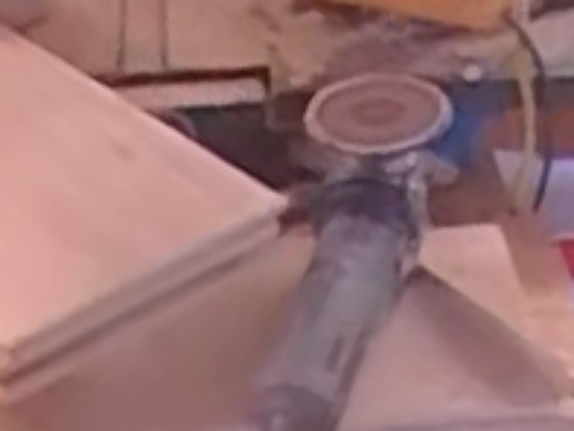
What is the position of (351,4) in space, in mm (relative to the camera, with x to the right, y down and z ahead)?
(54, -177, 1390)

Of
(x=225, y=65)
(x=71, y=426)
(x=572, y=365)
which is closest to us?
(x=71, y=426)

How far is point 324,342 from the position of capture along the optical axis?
100.8cm

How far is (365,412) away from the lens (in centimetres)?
102.8

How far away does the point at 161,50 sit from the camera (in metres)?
1.31

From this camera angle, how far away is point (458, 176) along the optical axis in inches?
54.31

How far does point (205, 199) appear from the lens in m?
1.07

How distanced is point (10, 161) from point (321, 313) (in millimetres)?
230

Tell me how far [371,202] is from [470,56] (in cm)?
24.9

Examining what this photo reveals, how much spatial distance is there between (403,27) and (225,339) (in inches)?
16.99

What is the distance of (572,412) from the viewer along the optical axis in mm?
1033

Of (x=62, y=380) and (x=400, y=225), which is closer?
(x=62, y=380)

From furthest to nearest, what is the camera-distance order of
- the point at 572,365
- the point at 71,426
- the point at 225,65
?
1. the point at 225,65
2. the point at 572,365
3. the point at 71,426

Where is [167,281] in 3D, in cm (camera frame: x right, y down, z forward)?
(-7.4, 4.0, 103.9)

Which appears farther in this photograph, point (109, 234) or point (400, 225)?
point (400, 225)

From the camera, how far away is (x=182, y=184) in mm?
1093

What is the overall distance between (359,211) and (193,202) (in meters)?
0.11

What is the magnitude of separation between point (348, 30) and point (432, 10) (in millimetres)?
73

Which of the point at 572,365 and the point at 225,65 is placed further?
the point at 225,65

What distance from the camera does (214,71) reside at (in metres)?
1.33

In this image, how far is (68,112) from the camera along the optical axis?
1168mm

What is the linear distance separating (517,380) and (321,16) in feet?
1.43

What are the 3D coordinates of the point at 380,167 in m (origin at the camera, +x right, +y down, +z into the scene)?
(0.063, -0.033, 1.135)
